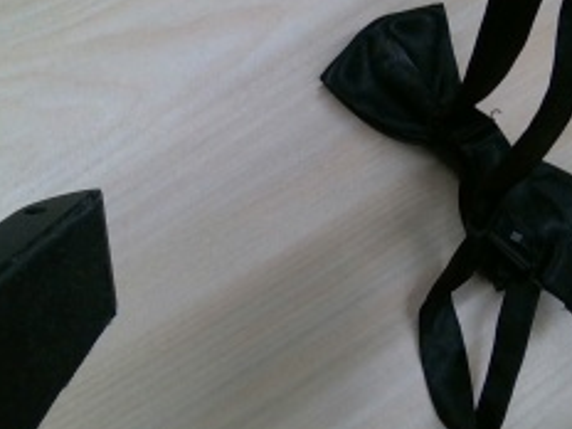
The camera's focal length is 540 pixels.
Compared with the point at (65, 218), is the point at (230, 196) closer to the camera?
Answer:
No.
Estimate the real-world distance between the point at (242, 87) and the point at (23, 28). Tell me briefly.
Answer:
approx 2.9 inches
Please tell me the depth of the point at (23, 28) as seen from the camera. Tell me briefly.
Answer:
Around 7.3 inches.
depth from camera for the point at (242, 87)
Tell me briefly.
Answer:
7.2 inches, roughly.
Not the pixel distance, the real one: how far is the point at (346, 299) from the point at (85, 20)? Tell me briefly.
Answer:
About 5.0 inches, straight-line.
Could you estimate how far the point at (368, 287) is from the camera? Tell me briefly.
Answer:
Around 6.7 inches.
